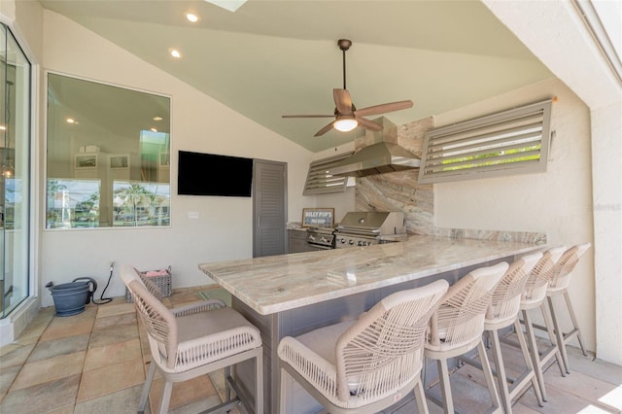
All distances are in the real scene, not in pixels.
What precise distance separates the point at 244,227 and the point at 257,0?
3458 millimetres

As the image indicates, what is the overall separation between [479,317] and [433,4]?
6.96ft

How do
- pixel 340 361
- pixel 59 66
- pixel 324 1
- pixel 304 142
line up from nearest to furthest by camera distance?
pixel 340 361, pixel 324 1, pixel 59 66, pixel 304 142

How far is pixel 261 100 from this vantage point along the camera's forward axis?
4199 millimetres

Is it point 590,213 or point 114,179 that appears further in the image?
point 114,179

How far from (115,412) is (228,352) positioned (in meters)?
1.17

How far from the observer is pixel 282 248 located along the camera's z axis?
542cm

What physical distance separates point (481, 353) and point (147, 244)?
4.24 m

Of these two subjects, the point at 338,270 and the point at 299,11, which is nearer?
the point at 338,270

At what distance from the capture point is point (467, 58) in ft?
8.21

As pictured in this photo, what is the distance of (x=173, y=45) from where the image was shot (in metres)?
3.45

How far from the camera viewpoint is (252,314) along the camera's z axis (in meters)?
1.51

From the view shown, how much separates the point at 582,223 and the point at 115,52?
590 cm

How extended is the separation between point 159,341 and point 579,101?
12.1ft

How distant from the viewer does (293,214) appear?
5.54m

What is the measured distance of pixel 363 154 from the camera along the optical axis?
12.5 ft

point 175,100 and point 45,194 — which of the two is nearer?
point 45,194

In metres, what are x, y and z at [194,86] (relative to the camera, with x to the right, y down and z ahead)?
(-1.88, -1.95, 4.39)

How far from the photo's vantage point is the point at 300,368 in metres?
1.07

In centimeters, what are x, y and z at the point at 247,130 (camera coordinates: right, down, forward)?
(-116, -139, 493)

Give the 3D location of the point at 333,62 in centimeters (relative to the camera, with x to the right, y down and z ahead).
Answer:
(25, -160, 301)

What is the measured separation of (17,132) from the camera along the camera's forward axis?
9.62 ft

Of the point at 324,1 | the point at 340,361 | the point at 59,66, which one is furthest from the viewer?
the point at 59,66
